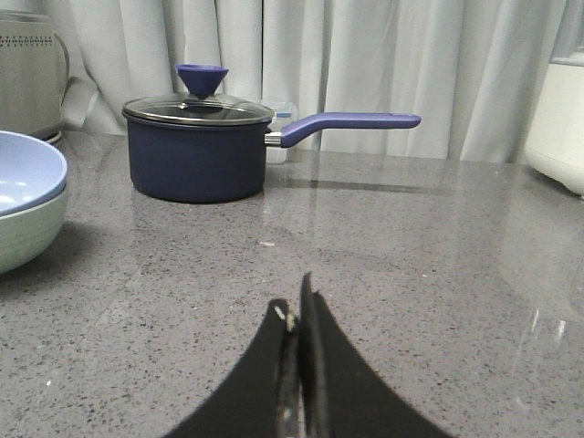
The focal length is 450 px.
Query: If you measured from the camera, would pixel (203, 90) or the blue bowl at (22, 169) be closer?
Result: blue bowl at (22, 169)
